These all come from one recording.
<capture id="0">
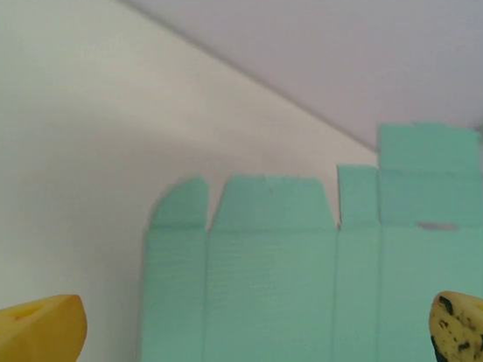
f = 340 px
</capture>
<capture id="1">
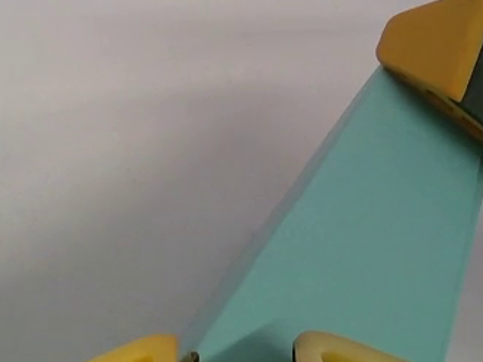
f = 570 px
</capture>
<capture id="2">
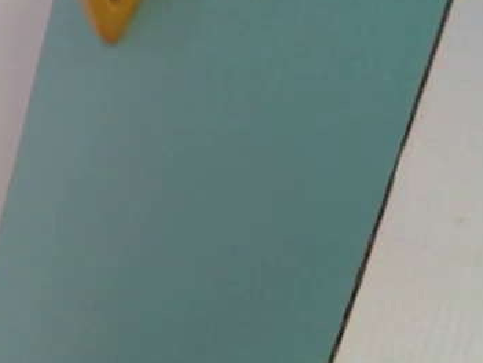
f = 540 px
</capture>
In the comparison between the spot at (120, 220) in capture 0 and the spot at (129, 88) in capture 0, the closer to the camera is the spot at (120, 220) in capture 0.
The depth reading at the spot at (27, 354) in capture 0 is 7.4 centimetres.
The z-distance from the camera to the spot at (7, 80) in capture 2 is 29.0 centimetres.
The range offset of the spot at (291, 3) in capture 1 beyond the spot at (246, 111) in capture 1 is 9.2 centimetres.
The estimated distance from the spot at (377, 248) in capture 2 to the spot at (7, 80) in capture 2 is 21.2 centimetres.
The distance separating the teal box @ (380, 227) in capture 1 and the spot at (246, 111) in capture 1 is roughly 17.0 centimetres.
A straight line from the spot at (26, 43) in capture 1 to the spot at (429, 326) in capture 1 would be 20.2 centimetres long.
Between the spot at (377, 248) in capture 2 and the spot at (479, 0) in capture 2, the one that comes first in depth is the spot at (377, 248) in capture 2.
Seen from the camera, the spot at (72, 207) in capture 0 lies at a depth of 29.2 centimetres.
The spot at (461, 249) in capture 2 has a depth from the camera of 23.7 centimetres.
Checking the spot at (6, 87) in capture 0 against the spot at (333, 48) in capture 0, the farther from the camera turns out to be the spot at (333, 48) in capture 0.
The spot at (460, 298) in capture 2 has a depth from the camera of 22.8 centimetres.
